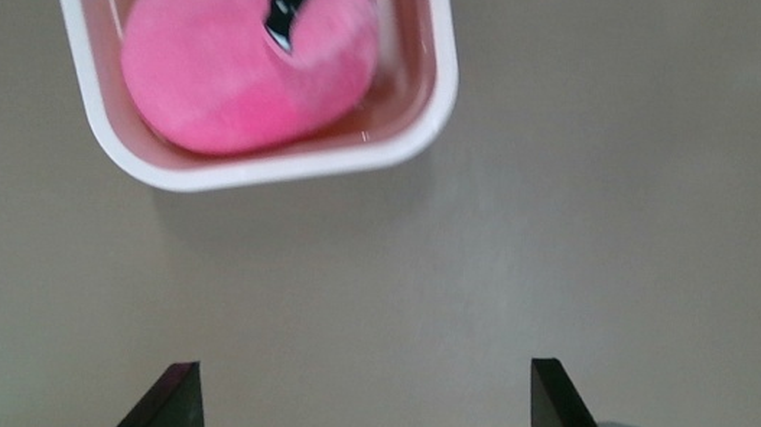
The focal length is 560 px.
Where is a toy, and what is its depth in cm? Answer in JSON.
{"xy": [250, 49], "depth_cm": 33.9}
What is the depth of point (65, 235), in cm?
50.2
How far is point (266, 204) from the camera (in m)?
0.505
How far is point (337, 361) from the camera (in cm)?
52.7
